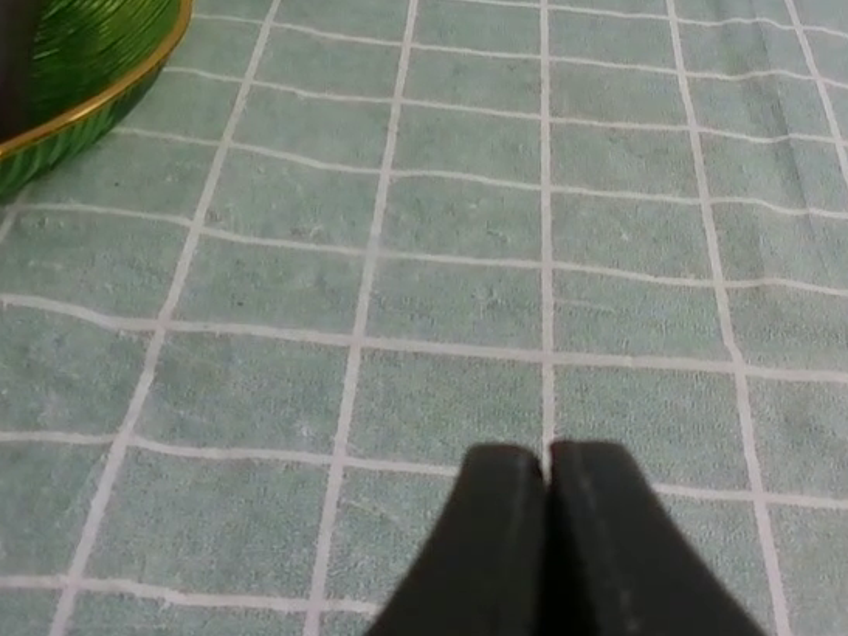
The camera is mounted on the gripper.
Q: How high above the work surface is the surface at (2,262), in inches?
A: 0.0
